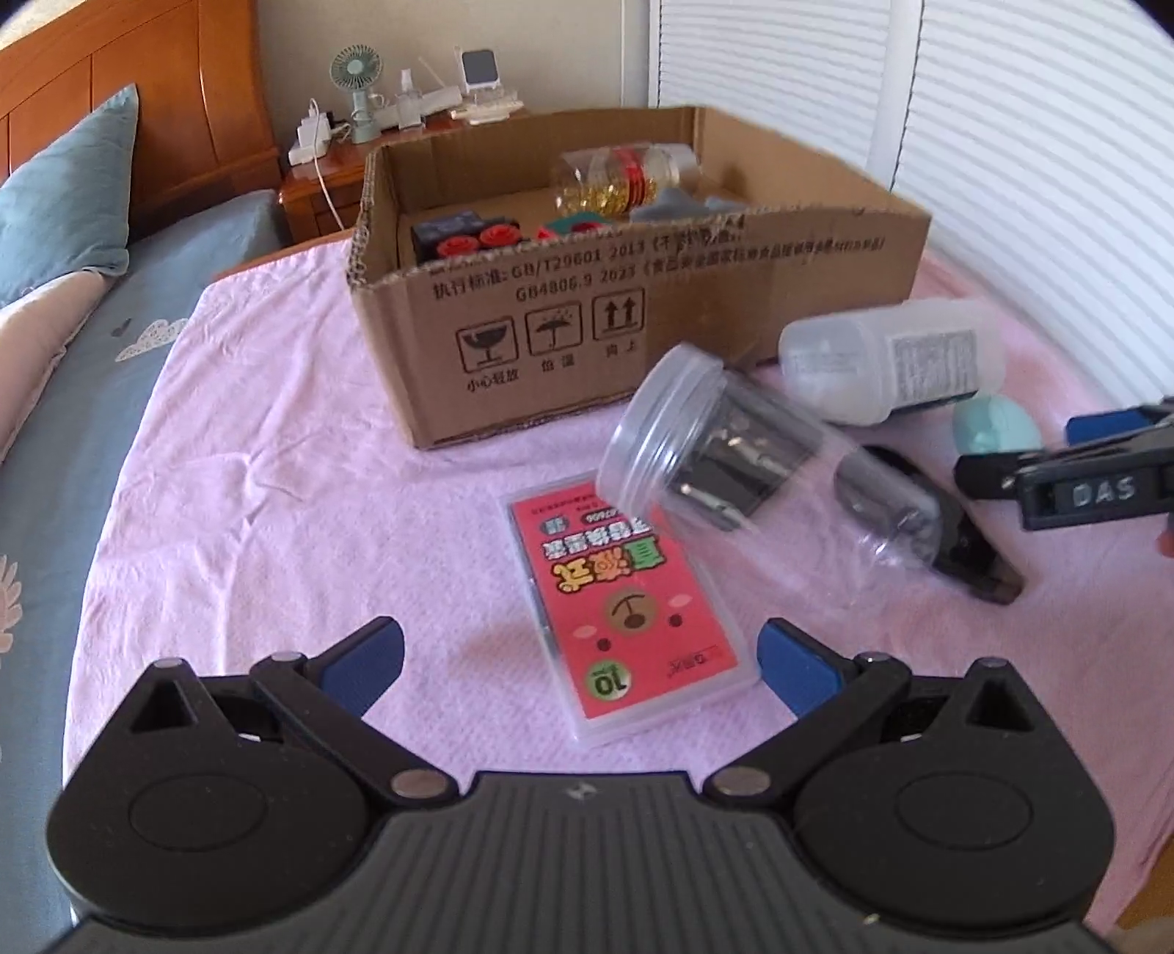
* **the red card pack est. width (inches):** 2
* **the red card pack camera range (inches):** 6
